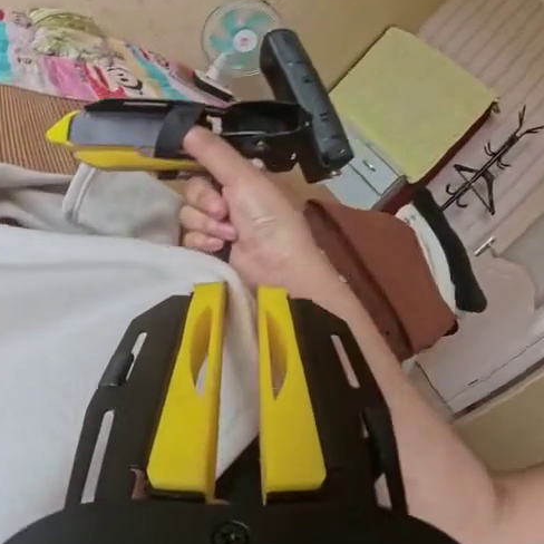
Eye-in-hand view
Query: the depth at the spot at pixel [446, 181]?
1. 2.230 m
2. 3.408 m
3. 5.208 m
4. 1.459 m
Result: 1. 2.230 m
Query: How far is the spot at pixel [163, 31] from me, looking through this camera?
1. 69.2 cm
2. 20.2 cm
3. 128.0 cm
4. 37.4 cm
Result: 3. 128.0 cm
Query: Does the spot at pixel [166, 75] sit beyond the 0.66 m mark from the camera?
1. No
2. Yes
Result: 2. Yes
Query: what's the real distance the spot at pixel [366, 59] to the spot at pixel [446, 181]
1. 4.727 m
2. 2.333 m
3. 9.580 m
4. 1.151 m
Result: 4. 1.151 m
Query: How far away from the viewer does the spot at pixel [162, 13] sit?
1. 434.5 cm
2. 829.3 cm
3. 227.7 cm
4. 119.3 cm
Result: 4. 119.3 cm
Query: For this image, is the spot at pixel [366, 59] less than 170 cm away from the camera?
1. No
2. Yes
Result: 1. No
